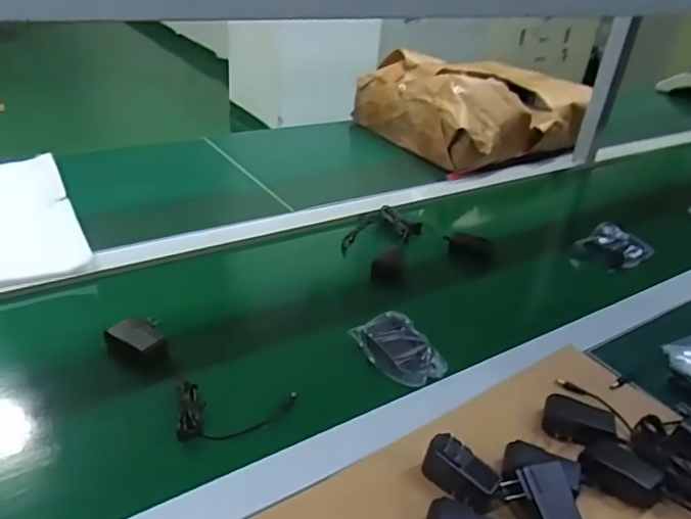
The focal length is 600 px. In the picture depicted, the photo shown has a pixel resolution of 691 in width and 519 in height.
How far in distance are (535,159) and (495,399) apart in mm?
881

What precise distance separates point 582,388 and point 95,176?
96.0 centimetres

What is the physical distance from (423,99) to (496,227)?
0.537 meters

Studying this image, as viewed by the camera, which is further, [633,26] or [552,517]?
[633,26]

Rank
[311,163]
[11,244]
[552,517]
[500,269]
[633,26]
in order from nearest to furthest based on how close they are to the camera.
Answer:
[552,517] → [11,244] → [633,26] → [311,163] → [500,269]

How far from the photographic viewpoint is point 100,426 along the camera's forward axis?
0.681 meters

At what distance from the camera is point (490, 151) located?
1283 mm

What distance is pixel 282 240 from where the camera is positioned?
3.244 ft

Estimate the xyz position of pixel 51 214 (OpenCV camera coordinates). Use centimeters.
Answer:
(-45.7, -7.1, 93.3)

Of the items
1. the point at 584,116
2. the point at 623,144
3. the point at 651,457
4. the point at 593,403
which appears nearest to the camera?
the point at 651,457

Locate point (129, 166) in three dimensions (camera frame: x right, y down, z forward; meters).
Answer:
(-0.431, -0.186, 1.196)

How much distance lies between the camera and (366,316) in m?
0.793

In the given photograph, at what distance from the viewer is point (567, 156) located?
143.9 cm

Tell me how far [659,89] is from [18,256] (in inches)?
84.24

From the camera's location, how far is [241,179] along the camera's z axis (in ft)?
3.917

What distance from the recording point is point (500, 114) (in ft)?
4.329

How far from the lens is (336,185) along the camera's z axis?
1.549 metres

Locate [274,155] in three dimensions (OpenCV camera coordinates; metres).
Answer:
(-0.194, -0.284, 1.640)

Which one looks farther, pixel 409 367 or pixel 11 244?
pixel 11 244

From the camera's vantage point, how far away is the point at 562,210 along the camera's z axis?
152.0 cm

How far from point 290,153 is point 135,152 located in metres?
0.505

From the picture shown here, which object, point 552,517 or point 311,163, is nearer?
point 552,517

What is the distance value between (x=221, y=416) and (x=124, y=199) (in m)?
0.615
